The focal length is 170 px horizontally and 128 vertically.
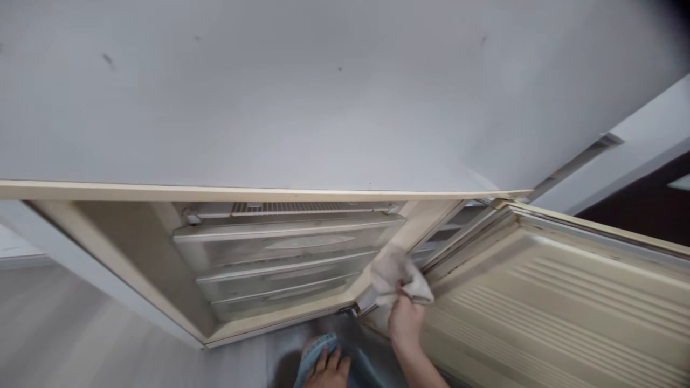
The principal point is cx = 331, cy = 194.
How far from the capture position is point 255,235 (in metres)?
0.244

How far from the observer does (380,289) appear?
1.180ft

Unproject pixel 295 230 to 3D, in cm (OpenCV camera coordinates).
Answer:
(-5.8, 7.7, 26.9)

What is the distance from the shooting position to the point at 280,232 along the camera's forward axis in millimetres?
259

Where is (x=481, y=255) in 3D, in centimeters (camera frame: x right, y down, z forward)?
(24.1, 13.0, 26.8)

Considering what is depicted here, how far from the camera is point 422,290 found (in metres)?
0.282

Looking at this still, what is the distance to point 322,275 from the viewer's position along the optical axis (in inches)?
17.73

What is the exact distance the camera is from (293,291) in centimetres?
45.3

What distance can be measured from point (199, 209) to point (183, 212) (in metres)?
0.025

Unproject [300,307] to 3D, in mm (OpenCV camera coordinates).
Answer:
(-102, 501, 558)

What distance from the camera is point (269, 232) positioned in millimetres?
253

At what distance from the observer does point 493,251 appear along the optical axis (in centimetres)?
25.5

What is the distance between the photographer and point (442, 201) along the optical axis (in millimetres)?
303
